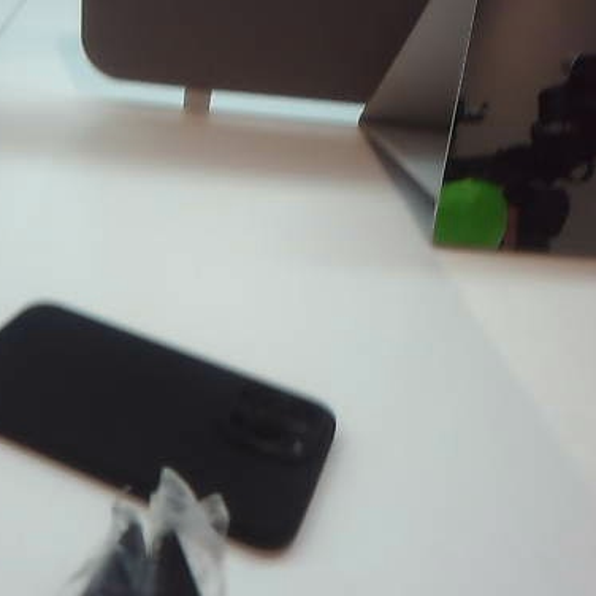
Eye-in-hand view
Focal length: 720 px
Q1. left or right of the gripper, the black phone located at (121, 408)?
A1. Left

Q2. how far forward must the claw go to be level with the black phone located at (121, 408)
A2. 17.4cm

